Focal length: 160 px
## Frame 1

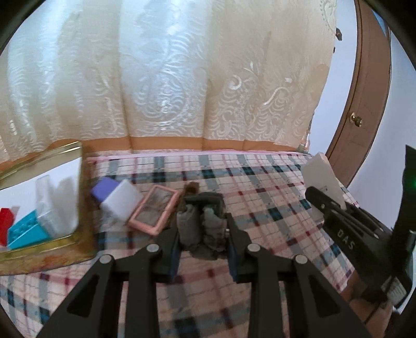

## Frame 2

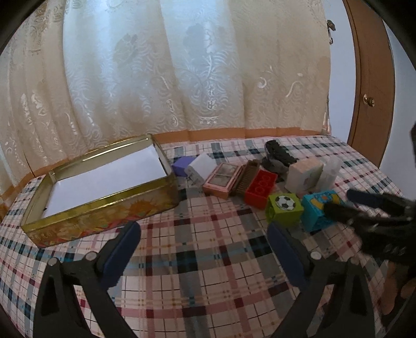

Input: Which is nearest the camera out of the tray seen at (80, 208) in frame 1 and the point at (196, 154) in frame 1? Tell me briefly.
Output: The tray seen at (80, 208) in frame 1, it seems.
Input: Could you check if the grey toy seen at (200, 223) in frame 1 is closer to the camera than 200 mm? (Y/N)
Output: Y.
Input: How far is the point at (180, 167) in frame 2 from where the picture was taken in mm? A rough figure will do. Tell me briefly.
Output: Close to 272 mm.
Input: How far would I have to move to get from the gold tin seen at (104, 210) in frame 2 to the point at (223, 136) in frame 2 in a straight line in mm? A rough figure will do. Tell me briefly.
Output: Looks like 331 mm.
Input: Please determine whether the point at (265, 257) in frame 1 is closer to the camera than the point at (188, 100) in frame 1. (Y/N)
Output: Y.
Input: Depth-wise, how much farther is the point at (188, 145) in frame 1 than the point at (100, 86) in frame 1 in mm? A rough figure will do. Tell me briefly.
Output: Around 141 mm deeper.
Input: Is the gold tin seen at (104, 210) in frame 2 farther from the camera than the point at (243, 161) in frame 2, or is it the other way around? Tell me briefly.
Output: That's the point at (243, 161) in frame 2.
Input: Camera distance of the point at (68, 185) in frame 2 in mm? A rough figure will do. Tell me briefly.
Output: It's 266 mm away.
